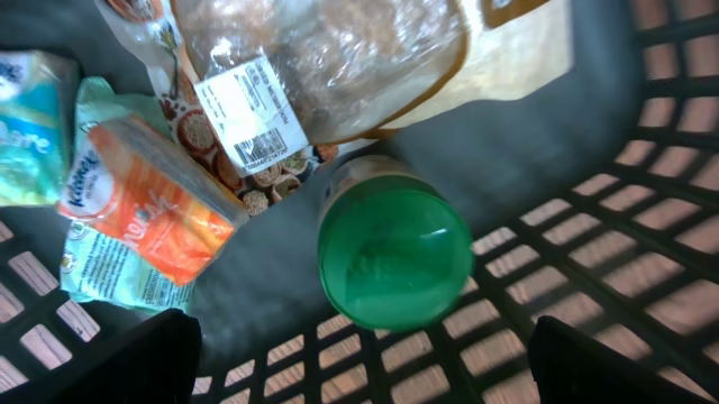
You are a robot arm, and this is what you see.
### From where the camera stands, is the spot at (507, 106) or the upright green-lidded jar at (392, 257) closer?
The upright green-lidded jar at (392, 257)

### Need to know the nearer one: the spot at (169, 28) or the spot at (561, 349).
The spot at (561, 349)

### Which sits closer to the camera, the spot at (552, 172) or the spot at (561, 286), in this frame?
The spot at (561, 286)

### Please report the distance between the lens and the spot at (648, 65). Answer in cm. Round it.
21 centimetres

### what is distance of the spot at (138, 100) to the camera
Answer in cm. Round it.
20 centimetres

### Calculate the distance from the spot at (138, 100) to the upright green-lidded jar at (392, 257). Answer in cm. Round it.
16 centimetres

